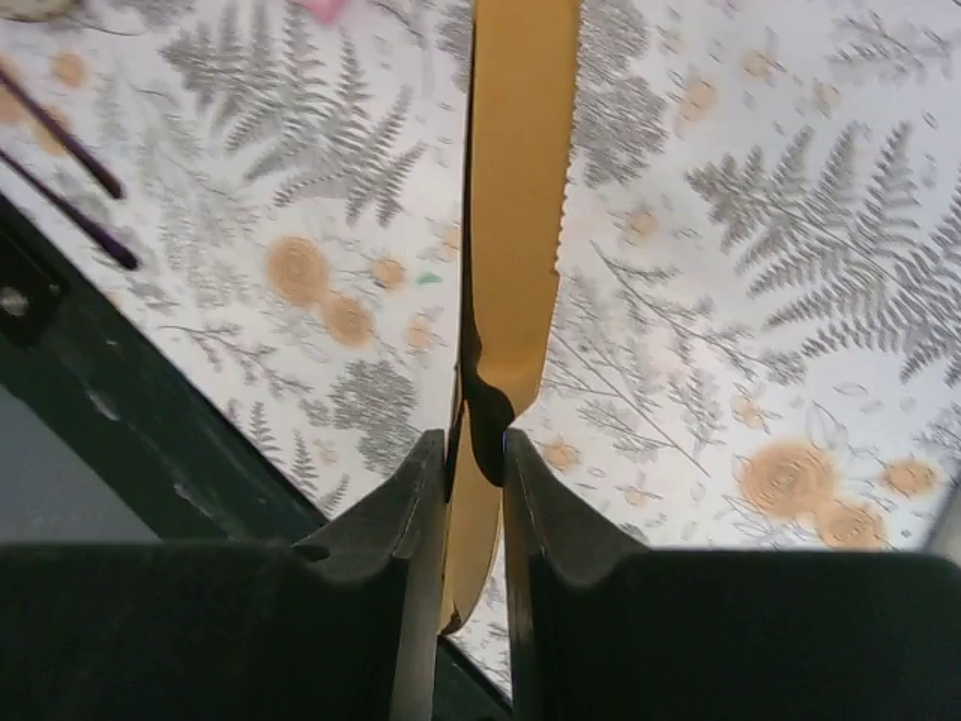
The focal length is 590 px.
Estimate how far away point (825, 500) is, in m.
0.303
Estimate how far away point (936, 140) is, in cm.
24.4
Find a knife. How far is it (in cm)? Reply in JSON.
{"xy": [526, 38], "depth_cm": 8.9}
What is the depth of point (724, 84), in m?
0.257
